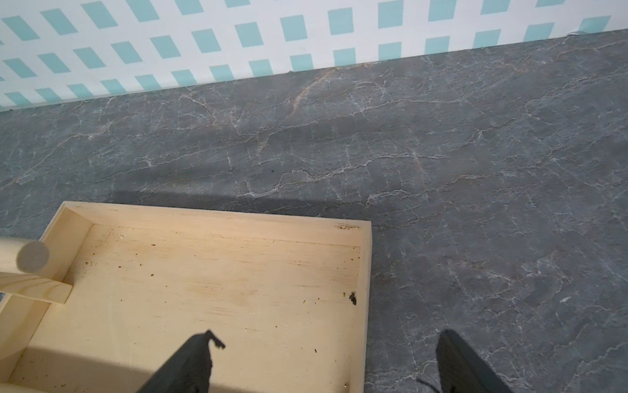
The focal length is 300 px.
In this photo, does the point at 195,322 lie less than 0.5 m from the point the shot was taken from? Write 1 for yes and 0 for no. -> 1
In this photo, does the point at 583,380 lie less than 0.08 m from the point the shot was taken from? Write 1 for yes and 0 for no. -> 0
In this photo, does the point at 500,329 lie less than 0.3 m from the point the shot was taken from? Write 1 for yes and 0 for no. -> 1
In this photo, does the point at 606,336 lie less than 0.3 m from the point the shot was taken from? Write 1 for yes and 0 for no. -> 1
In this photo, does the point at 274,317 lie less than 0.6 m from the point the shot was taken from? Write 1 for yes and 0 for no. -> 1
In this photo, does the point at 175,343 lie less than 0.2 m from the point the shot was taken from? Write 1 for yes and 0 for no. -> 0
